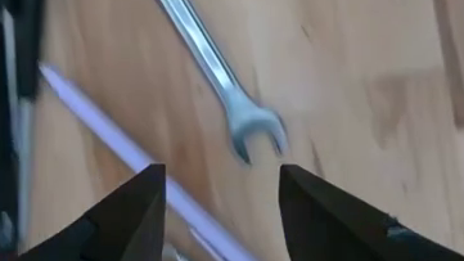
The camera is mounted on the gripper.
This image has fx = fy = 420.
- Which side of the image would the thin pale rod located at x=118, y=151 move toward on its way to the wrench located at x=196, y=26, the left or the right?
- right
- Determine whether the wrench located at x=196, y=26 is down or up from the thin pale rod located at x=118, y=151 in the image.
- up
